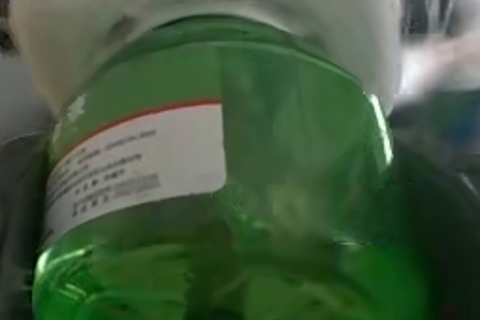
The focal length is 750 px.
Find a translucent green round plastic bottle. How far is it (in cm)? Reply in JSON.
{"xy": [230, 262], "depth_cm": 7.0}
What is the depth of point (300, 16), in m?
0.094
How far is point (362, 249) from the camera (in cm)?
7.1
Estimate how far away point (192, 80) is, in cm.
7.9
